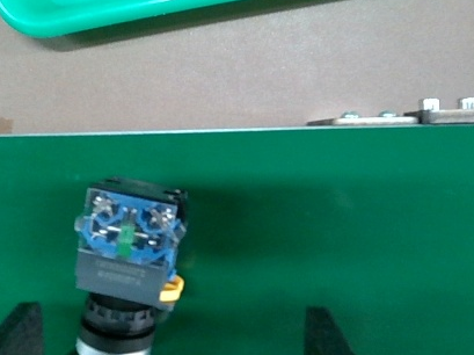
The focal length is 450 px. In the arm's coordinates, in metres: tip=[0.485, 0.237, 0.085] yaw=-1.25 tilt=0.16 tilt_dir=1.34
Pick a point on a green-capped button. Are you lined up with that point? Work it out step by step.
Green-capped button: pixel (129, 245)
Spot straight below the gripper: (187, 296)
Offset right in the picture ~ -0.014 m
Offset up in the picture ~ 0.029 m
Picture right, in the arm's axes = (cos(yaw), sin(yaw)) = (cos(-1.25), sin(-1.25)) = (0.315, -0.949)
Picture up, in the arm's axes = (-sin(yaw), cos(yaw)) = (0.949, 0.315)
Move = offset right * picture right + offset up * picture up = -0.014 * (0.315, -0.949) + 0.029 * (0.949, 0.315) = (0.023, 0.022) m
New position = tip + move = (0.485, 0.237) + (0.023, 0.022) = (0.508, 0.259) m
Length of the move = sqrt(0.023**2 + 0.022**2) = 0.032 m
Lined up (within 0.02 m)? 0.032 >= 0.02, so no
